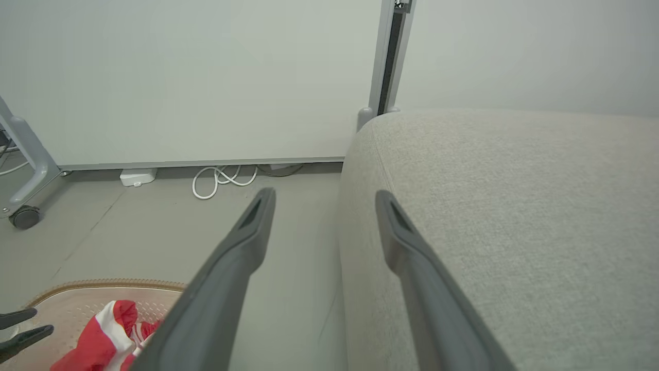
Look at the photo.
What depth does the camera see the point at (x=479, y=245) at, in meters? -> 0.196 meters from the camera.
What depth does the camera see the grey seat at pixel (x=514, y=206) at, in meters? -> 0.219 meters from the camera.
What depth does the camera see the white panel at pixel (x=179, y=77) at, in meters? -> 0.593 meters from the camera.
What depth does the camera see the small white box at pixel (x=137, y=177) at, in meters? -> 0.762 meters from the camera.
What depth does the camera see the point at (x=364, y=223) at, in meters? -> 0.292 meters from the camera.
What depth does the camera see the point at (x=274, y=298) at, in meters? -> 0.512 meters from the camera.
